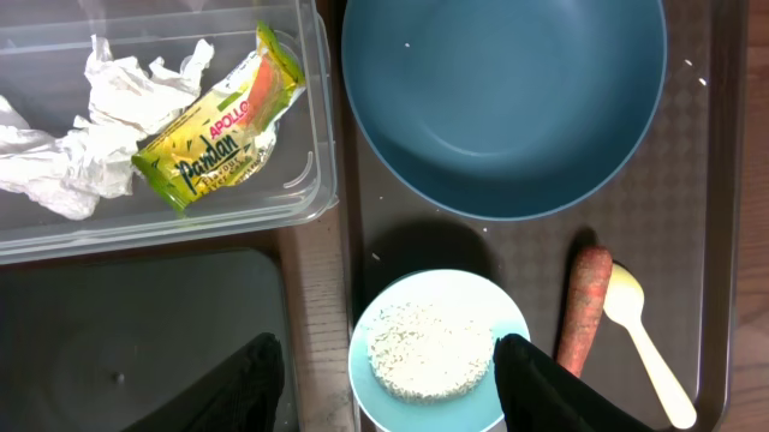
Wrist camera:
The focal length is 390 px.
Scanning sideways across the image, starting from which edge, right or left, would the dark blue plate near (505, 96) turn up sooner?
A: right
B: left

A

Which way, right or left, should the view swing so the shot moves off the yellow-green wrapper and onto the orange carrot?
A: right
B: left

A

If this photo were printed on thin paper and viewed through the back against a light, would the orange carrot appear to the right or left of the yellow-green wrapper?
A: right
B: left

B

